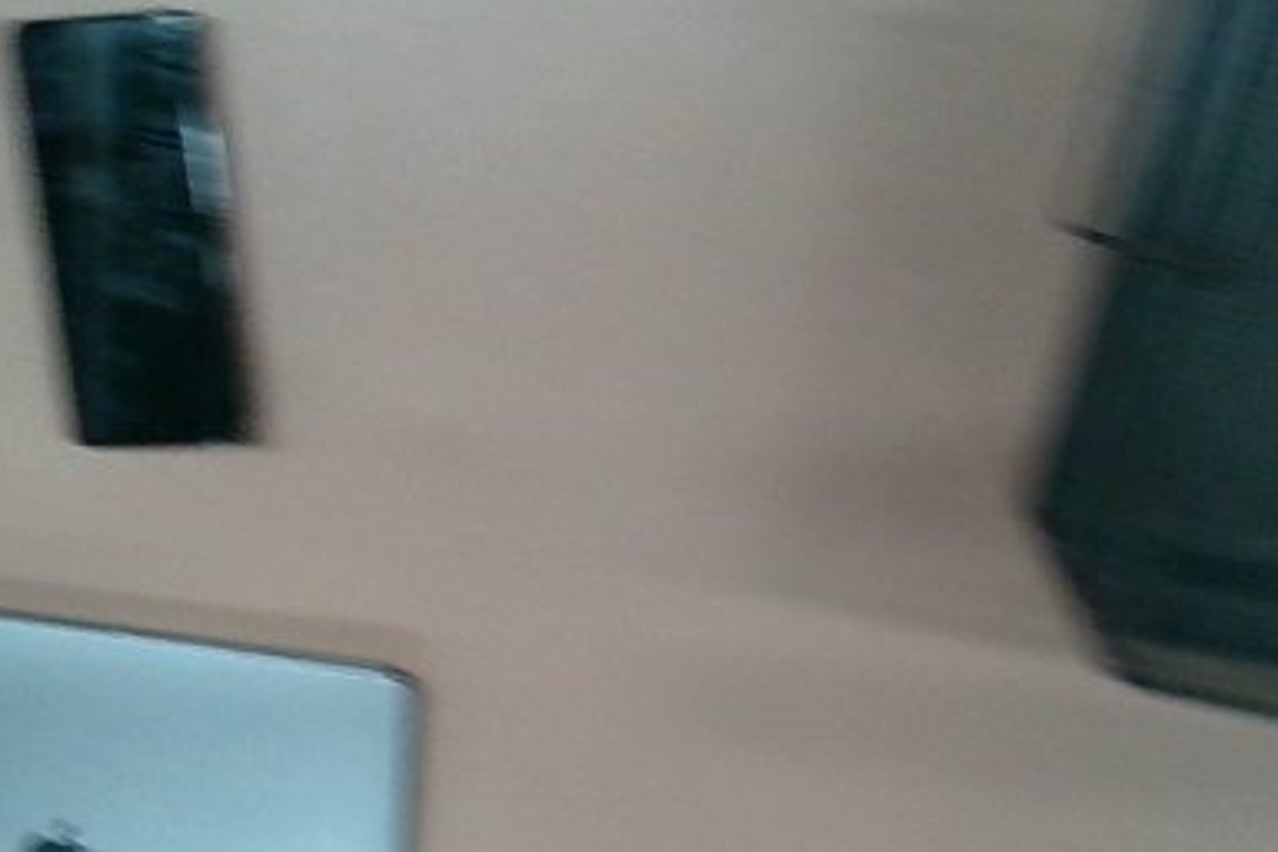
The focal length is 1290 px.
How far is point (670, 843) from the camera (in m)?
0.540
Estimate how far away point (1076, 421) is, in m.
0.396
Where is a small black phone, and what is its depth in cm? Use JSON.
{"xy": [124, 128], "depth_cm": 46.5}
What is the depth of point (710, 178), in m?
0.455
